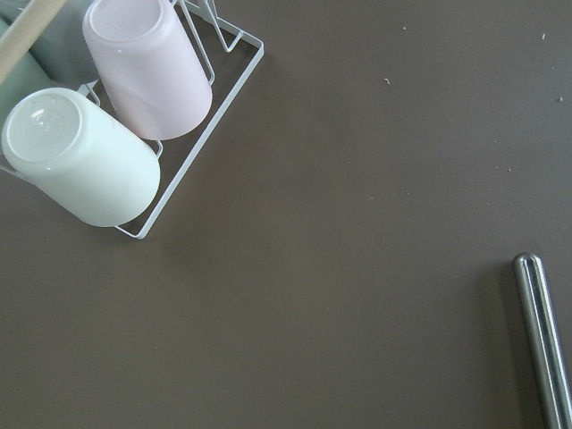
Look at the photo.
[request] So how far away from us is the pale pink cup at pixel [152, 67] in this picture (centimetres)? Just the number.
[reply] 26.3
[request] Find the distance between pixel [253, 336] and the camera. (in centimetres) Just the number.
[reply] 37.4
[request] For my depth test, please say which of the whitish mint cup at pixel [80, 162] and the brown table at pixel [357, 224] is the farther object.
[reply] brown table
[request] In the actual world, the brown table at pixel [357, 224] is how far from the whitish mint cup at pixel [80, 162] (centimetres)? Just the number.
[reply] 24.5
